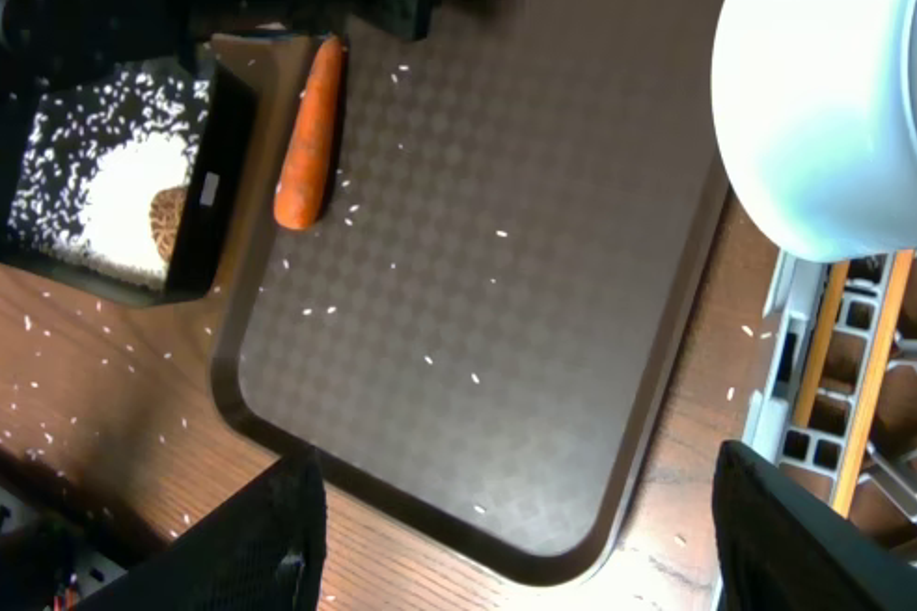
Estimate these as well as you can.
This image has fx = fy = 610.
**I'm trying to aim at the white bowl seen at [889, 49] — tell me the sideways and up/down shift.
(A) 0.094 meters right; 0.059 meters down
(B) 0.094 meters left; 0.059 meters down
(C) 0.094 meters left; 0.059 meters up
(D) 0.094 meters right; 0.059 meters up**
(D)

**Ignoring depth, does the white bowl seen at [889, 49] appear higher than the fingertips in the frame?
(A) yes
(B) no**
(A)

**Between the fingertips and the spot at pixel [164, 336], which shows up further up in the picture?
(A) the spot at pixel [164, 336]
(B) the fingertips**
(A)

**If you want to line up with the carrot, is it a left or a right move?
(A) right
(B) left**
(B)

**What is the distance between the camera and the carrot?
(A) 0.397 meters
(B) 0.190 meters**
(A)

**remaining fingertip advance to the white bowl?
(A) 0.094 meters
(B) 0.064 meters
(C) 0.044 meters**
(A)

